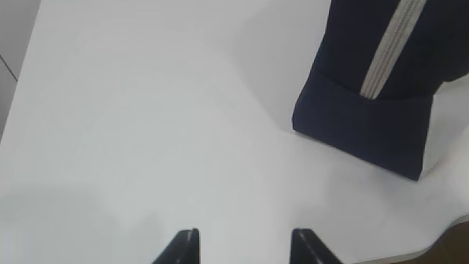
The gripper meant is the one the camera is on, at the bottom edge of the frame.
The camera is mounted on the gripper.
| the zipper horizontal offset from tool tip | Right by 11.2 cm |
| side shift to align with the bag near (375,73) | Right by 10.8 cm |
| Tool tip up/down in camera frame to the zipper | Up |
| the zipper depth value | 28.9 cm |
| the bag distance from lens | 31.5 cm |
